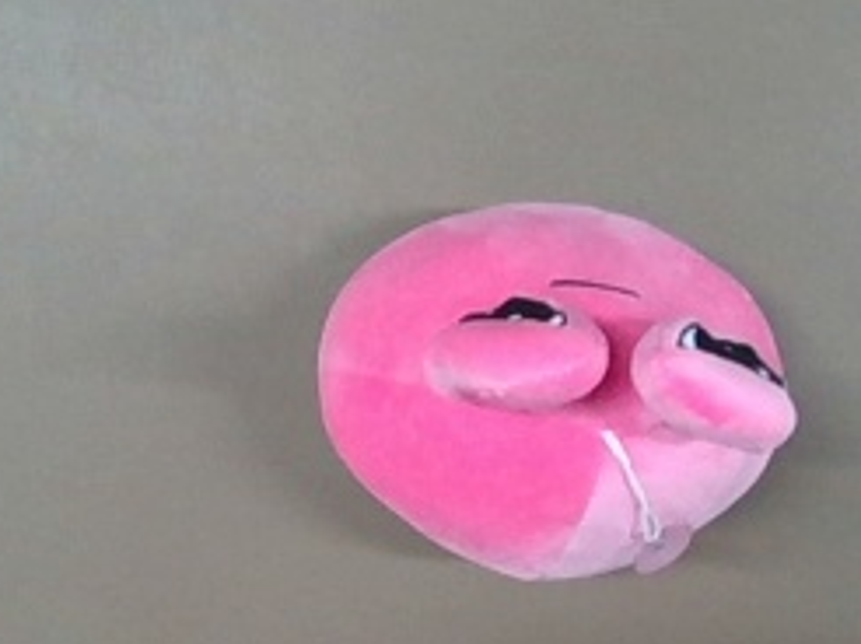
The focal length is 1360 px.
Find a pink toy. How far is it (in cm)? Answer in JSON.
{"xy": [554, 390], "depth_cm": 44.3}
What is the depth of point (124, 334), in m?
0.615
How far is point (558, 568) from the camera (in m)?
0.539
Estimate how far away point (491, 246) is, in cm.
51.6
